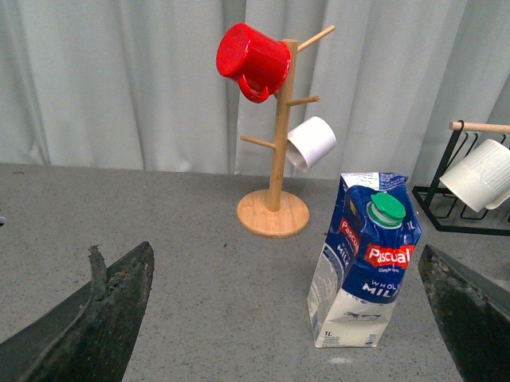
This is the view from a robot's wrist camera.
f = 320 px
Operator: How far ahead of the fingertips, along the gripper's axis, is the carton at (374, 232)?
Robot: About 6 in.
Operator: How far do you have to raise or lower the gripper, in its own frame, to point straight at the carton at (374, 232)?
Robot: Move the gripper 4 in down.
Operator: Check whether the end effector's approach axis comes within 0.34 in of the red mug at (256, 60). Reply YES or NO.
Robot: NO
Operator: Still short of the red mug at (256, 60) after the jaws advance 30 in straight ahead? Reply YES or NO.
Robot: NO
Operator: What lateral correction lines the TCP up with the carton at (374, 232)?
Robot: Maybe 4 in to the right.
